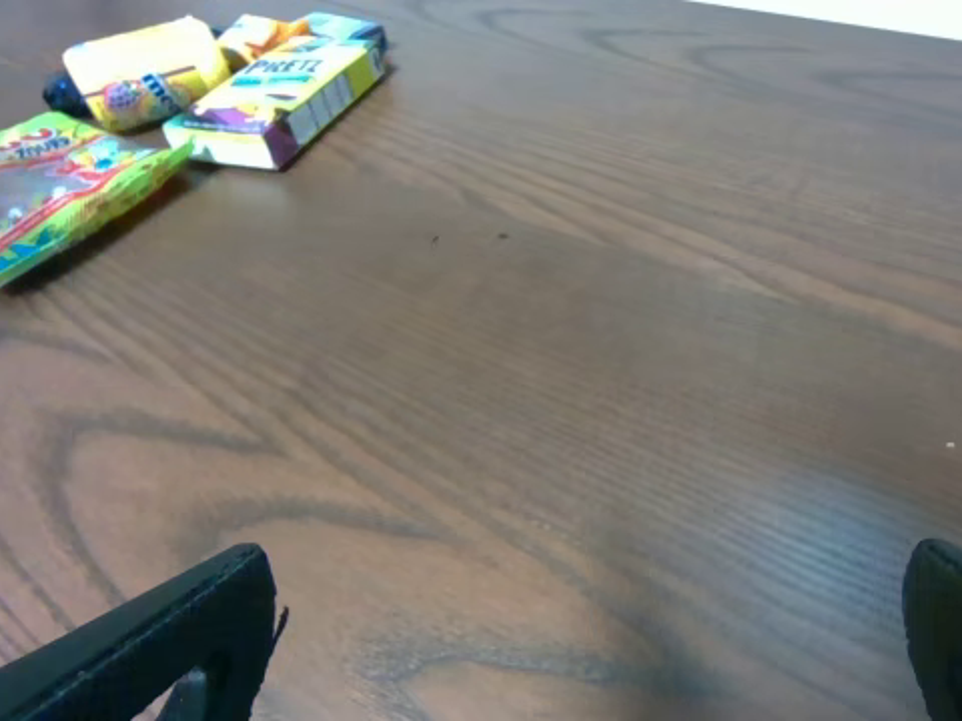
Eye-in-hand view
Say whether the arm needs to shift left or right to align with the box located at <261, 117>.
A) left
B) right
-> A) left
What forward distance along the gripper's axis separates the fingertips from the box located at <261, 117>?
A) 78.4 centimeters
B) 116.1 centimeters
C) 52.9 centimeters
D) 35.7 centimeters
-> D) 35.7 centimeters
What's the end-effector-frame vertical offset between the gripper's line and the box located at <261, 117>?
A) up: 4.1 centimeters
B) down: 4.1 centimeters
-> A) up: 4.1 centimeters
